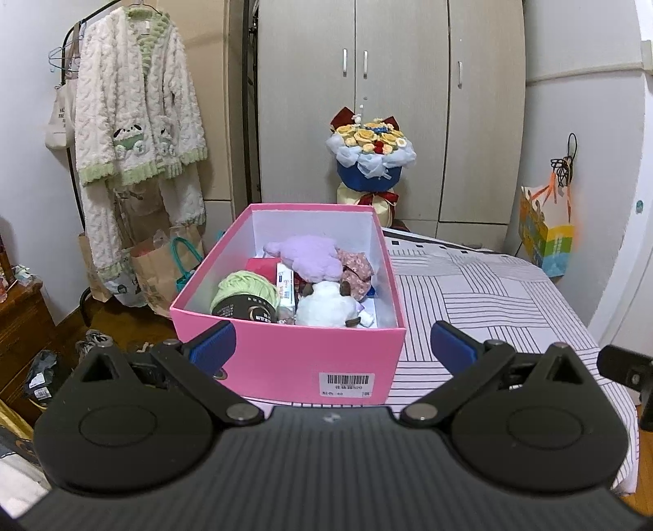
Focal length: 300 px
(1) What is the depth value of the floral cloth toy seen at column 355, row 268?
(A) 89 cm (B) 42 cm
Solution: B
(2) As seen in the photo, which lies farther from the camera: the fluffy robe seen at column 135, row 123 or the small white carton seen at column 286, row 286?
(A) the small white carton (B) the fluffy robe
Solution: B
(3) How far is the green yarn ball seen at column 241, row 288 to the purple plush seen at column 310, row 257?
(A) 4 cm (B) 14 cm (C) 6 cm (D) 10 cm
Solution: D
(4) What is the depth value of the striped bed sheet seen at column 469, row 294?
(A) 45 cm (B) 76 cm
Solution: A
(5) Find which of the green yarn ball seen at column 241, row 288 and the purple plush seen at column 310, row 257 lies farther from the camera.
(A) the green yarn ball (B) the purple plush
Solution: B
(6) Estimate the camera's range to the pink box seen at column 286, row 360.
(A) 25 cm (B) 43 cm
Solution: A
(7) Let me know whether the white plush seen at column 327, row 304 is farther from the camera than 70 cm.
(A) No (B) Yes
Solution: A
